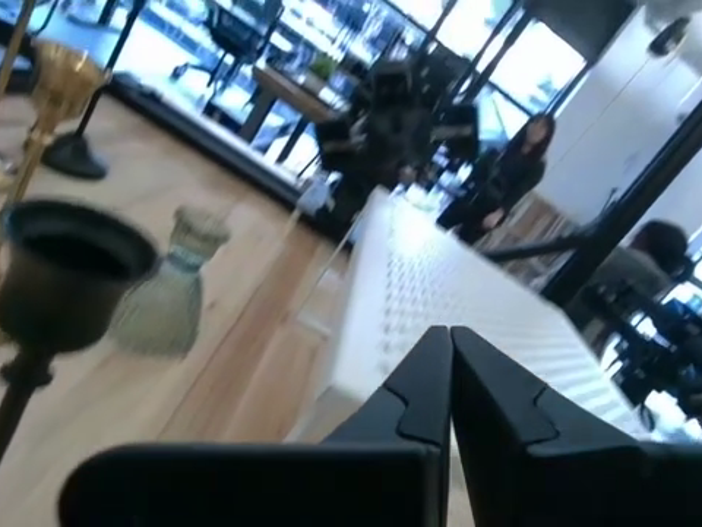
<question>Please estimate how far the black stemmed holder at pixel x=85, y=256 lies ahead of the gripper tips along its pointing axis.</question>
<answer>Roughly 1.3 centimetres.</answer>
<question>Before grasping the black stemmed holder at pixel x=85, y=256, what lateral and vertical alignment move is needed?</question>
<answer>Go 9.0 centimetres to the left and 1.8 centimetres up.</answer>
